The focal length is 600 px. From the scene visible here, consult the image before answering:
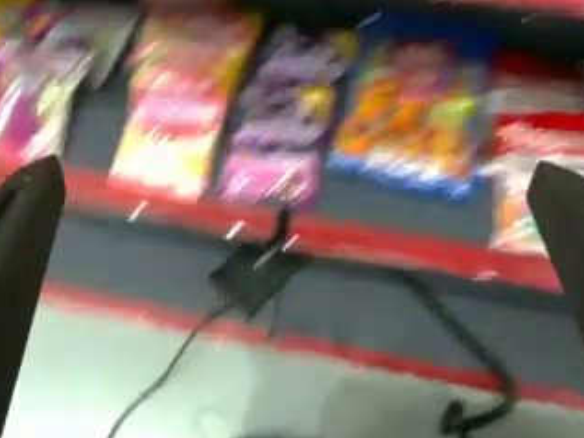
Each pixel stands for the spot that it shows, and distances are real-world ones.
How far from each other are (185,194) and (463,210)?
0.321 m

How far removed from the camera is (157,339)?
1069 millimetres

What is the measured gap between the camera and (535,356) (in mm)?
1059

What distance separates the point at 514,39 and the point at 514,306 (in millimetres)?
496

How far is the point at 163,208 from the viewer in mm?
715

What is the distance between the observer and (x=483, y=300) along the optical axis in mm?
1082

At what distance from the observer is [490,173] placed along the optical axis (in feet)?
2.336

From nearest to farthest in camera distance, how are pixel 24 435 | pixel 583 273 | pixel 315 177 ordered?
1. pixel 583 273
2. pixel 315 177
3. pixel 24 435

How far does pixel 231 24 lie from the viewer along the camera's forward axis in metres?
0.776

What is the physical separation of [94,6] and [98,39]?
0.219 feet

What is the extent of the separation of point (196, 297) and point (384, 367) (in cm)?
35.1

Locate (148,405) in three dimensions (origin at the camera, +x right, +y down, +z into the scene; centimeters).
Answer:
(-25.4, 33.0, 105.3)

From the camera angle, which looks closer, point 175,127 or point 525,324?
point 175,127

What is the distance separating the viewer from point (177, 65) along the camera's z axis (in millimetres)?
730

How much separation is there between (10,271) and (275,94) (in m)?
0.669

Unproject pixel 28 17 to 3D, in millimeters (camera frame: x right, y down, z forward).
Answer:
(-358, -274, 789)

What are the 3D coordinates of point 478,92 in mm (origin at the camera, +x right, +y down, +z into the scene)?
(223, -152, 734)

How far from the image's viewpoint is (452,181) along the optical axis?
688mm

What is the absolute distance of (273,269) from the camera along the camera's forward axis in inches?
41.38

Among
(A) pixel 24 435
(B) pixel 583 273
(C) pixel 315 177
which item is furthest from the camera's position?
(A) pixel 24 435

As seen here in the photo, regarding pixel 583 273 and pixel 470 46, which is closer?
pixel 583 273

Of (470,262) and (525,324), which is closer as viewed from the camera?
(470,262)

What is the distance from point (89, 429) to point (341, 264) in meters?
0.528
